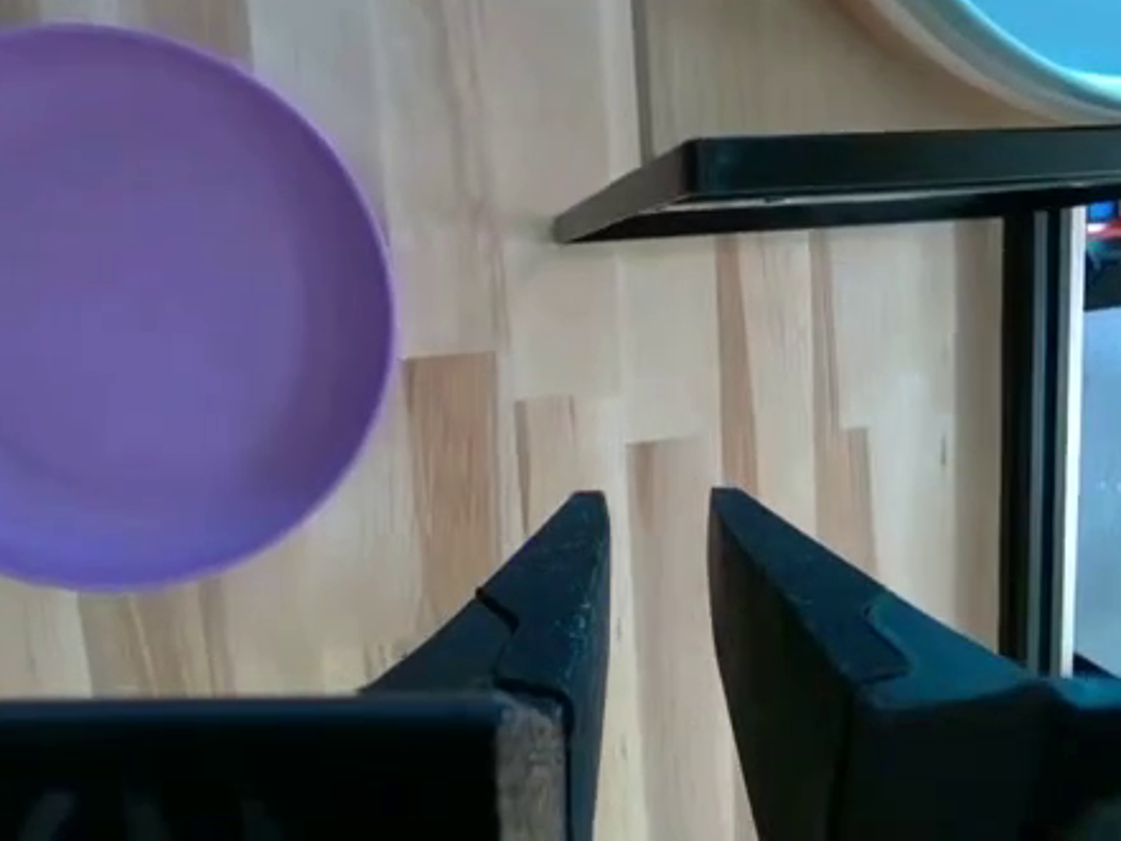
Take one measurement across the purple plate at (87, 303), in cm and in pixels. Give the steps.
Physical size ~ 19.5 cm
Opposite edges: (85, 26), (85, 585)
Apparent size = 585 - 26 = 559 px
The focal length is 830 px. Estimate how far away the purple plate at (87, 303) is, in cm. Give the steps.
Distance from the camera = focal length * physical size / apparent size = 830 * 19.5 / 559 = 29.0 cm
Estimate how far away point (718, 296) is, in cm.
35.6
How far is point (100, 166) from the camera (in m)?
0.296
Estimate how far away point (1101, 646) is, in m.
1.508
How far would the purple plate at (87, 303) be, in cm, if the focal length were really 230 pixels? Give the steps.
Distance from the camera = focal length * physical size / apparent size = 230 * 19.5 / 559 = 8.0 cm
